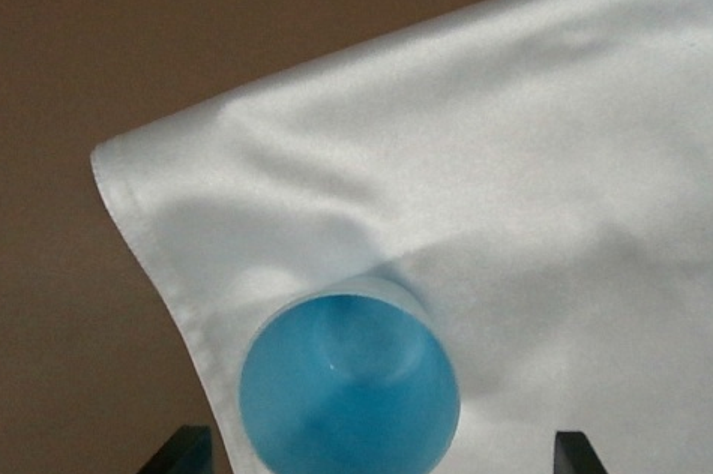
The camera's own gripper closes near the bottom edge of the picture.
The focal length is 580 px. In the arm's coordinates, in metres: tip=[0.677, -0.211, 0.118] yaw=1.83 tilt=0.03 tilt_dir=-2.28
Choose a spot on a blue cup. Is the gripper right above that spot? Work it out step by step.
Blue cup: pixel (347, 384)
Where the gripper would land: (403, 351)
Gap right in the image ≈ -0.027 m
Gap up in the image ≈ -0.016 m
Image right, in the arm's axes = (cos(yaw), sin(yaw)) = (cos(1.83), sin(1.83)) = (-0.256, 0.967)
Image up, in the arm's axes = (-sin(yaw), cos(yaw)) = (-0.967, -0.256)
Move = gap right · image right + gap up · image up = -0.027 · (-0.256, 0.967) + (-0.016) · (-0.967, -0.256) = (0.022, -0.022) m
New position = tip + move = (0.677, -0.211) + (0.022, -0.022) = (0.699, -0.233) m
Distance to move = √(0.022² + (-0.022)²) = 0.031 m
Lined up (within 0.02 m)? 0.031 ≥ 0.02, so no
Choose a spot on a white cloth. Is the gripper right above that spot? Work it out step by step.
White cloth: pixel (620, 167)
Where the gripper would land: (403, 351)
Gap right in the image ≈ 0.103 m
Gap up in the image ≈ 0.087 m
Image right, in the arm's axes = (cos(yaw), sin(yaw)) = (cos(1.83), sin(1.83)) = (-0.256, 0.967)
Image up, in the arm's axes = (-sin(yaw), cos(yaw)) = (-0.967, -0.256)
Move = gap right · image right + gap up · image up = 0.103 · (-0.256, 0.967) + 0.087 · (-0.967, -0.256) = (-0.110, 0.077) m
New position = tip + move = (0.677, -0.211) + (-0.110, 0.077) = (0.567, -0.134) m
Distance to move = √((-0.110)² + 0.077²) = 0.134 m
Lined up (within 0.02 m)? 0.134 ≥ 0.02, so no
